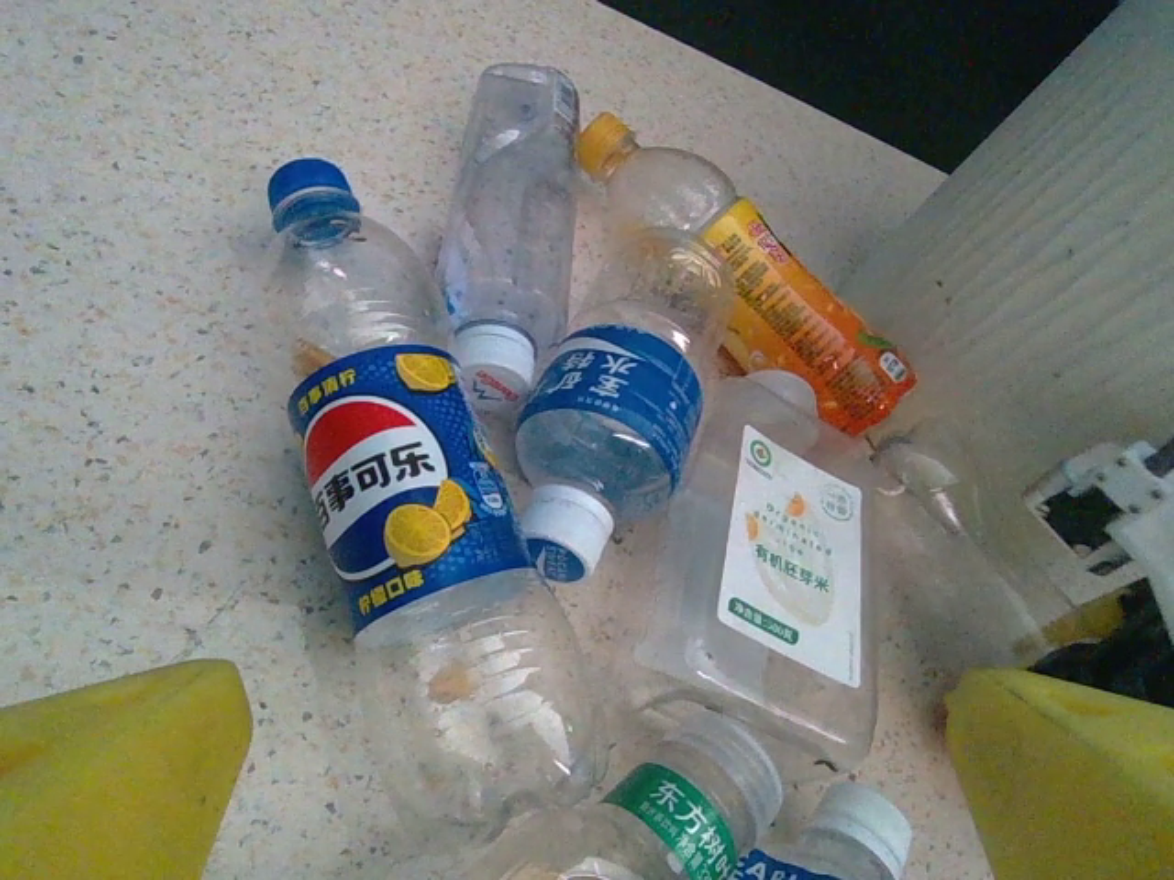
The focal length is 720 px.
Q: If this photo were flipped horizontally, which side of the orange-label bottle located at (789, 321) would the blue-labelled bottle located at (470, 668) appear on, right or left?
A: right
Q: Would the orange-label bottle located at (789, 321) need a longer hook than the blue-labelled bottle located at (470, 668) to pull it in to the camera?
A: yes
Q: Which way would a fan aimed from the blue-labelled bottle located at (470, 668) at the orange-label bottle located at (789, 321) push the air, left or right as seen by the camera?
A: right
